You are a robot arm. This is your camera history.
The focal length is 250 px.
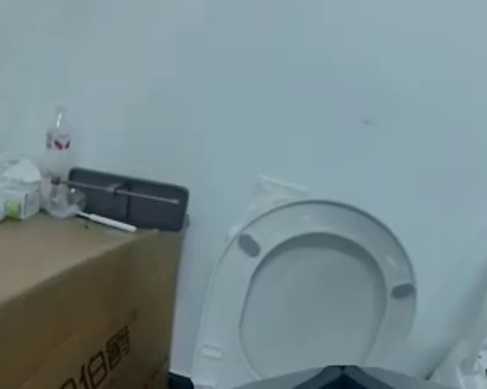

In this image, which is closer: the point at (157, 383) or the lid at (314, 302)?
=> lid at (314, 302)
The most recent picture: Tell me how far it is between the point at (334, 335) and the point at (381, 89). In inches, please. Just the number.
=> 24.9
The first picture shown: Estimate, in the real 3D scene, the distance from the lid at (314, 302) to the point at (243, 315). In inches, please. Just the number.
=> 4.8
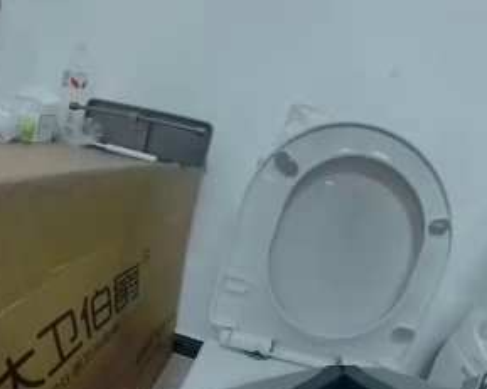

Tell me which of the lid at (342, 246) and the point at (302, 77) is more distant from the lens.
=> point at (302, 77)
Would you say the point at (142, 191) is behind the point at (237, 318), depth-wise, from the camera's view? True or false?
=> true
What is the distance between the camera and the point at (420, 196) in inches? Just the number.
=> 13.1
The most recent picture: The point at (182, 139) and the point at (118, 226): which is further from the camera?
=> point at (182, 139)
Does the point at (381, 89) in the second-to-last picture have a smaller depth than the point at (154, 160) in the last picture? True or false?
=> false
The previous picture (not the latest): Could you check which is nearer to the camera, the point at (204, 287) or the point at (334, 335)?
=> point at (334, 335)
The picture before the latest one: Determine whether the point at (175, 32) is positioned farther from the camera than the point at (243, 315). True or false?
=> true
